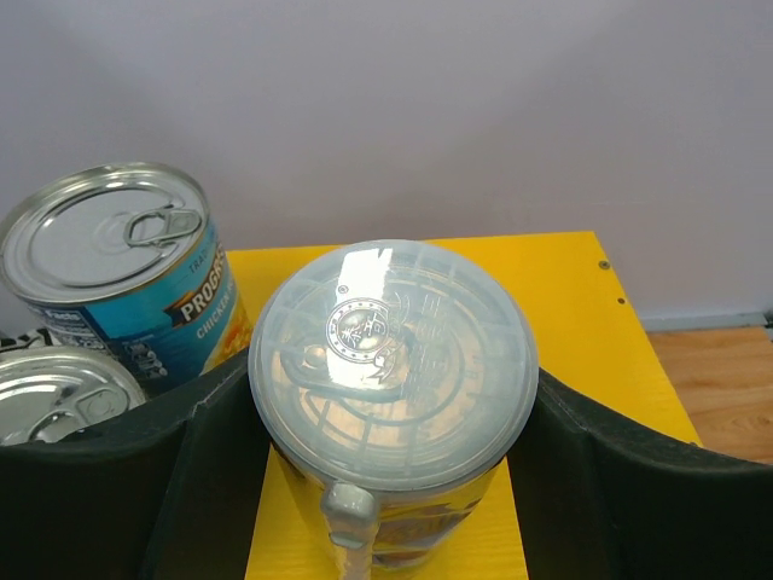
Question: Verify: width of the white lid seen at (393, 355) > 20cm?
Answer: nope

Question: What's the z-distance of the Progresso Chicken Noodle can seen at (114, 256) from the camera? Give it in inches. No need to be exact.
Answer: 8in

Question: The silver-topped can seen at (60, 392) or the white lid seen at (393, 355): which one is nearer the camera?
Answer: the white lid

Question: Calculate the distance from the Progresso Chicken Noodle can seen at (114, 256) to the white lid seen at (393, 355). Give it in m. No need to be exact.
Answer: 0.15m

